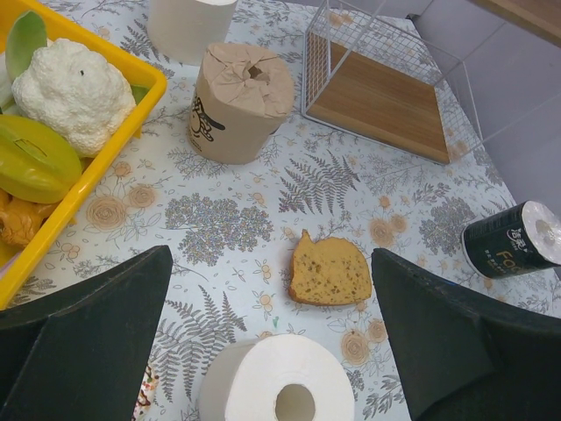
### If someone accidentally deleted half the image and the white roll located at <184, 26> vanished, which half went, right or left?
left

### If the arm reached for the image centre instead of the cauliflower located at <71, 91>, which way would it need to shift to reach the cauliflower located at <71, 91>, left or right?
left

### To look directly at the white roll located at <184, 26>, should a person facing the camera head-on turn left or right?
right

### A horizontal line sweeps up the photo from the bottom edge. Which of the white roll located at <184, 26> or the bread slice located at <330, 267> does it touch first?
the bread slice

### Suppose the picture is shown in a mirror. Does the yellow tray located at <138, 74> then appear on the left?
no

### In a y-up frame laid over the photo, is the y component of the offset vector from the white roll located at <184, 26> toward the bread slice located at <330, 267> positive or negative?
negative

